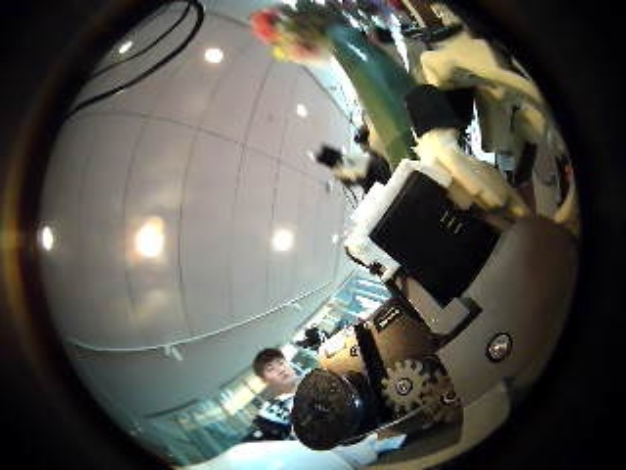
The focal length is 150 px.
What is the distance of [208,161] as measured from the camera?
3.868 ft

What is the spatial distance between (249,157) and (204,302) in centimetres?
171.1

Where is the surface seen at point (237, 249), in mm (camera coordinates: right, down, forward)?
(-815, 213, 1597)

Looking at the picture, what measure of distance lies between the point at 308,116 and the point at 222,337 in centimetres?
363.7

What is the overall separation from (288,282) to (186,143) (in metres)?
2.316

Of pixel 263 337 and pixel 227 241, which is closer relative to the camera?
pixel 227 241

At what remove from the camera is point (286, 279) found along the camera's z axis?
2326 millimetres

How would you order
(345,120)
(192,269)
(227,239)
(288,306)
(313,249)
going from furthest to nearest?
1. (345,120)
2. (313,249)
3. (288,306)
4. (227,239)
5. (192,269)

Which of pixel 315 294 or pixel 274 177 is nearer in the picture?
pixel 274 177

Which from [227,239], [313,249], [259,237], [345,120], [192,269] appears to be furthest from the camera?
[345,120]

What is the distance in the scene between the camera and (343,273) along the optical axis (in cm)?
415.9

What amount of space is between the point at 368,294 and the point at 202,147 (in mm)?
5729

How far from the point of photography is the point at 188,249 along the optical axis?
1158 mm

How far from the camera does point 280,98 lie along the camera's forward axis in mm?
1684

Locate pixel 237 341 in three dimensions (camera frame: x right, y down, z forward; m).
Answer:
(-1.010, 1.578, 1.663)

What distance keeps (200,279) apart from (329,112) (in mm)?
3713

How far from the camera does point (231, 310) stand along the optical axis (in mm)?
1587

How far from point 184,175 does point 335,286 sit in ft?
13.102

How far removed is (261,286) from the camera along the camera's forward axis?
1927 mm

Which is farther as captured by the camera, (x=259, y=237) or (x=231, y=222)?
(x=259, y=237)

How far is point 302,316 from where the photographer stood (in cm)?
281.8

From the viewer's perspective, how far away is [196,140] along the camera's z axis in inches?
40.66

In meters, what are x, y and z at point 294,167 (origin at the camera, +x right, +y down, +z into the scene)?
(-0.211, -0.961, 2.115)
